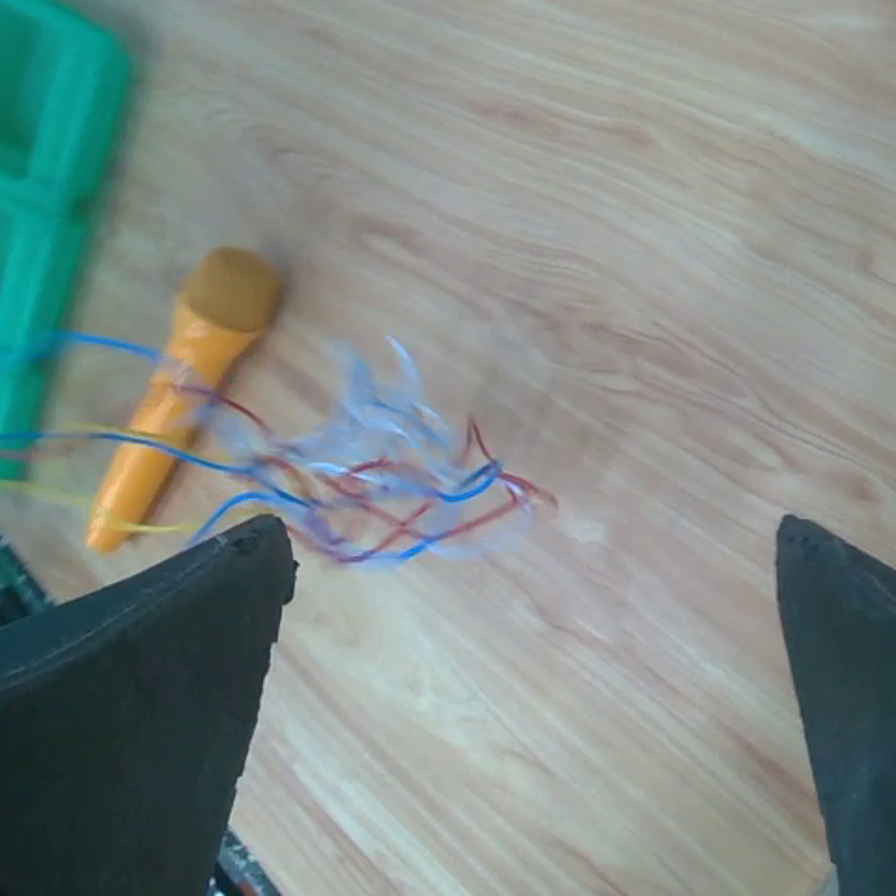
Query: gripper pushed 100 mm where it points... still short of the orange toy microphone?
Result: Yes.
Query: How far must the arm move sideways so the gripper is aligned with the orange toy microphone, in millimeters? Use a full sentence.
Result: The lateral move that lines the hand up with the orange toy microphone is 172 mm left.
